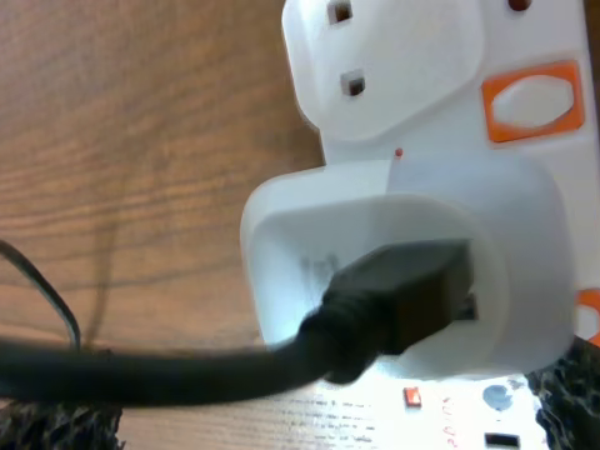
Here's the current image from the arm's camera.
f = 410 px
To line the gripper up with the outlet at (386, 54), it should move 2 centimeters right and 7 centimeters up.
In the gripper's forward direction, the gap from the tips to the outlet at (386, 54) measures 4 centimeters.
